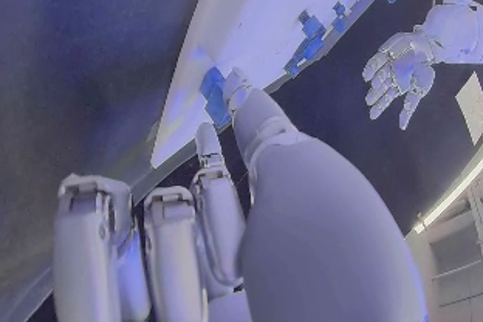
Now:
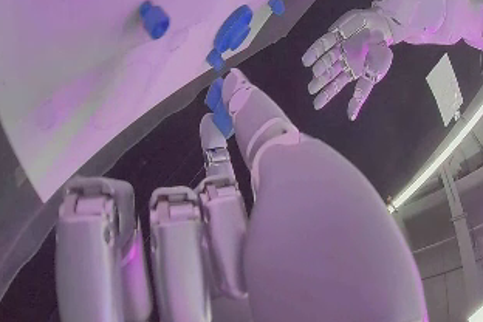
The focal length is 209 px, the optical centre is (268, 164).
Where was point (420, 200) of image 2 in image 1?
[447, 222]
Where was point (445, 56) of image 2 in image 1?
[473, 75]
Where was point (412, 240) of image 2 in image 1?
[438, 263]
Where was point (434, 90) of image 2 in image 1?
[463, 109]
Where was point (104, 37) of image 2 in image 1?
[278, 27]
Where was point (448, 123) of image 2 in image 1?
[476, 142]
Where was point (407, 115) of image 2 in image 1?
[438, 134]
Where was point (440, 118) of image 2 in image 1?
[469, 137]
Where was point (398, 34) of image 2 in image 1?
[439, 55]
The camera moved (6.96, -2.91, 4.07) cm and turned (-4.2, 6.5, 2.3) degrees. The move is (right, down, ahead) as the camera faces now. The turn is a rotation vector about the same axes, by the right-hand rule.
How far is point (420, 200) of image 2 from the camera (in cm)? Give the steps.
Match in image 1: (447, 222)
Lens distortion: too large to triangulate
Depth ≈ 270.3 cm
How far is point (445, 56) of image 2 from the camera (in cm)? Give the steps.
Match in image 1: (473, 75)
Lens distortion: too large to triangulate
Depth ≈ 93.1 cm
